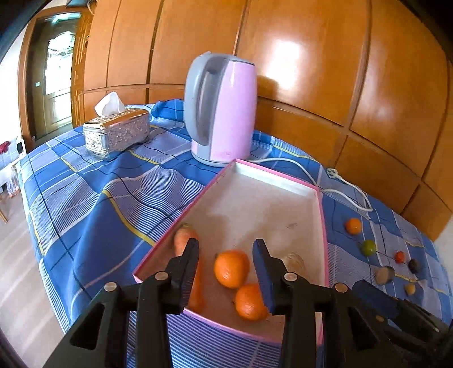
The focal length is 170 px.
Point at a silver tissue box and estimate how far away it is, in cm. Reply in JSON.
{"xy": [110, 134], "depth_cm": 32.6}
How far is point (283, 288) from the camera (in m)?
0.07
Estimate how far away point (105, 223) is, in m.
0.19
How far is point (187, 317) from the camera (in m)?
0.13
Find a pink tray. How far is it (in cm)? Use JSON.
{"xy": [250, 202], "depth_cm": 29.4}
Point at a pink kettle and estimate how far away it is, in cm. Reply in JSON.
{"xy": [220, 82], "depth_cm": 27.4}
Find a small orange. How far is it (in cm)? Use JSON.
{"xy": [232, 265], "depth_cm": 15.2}
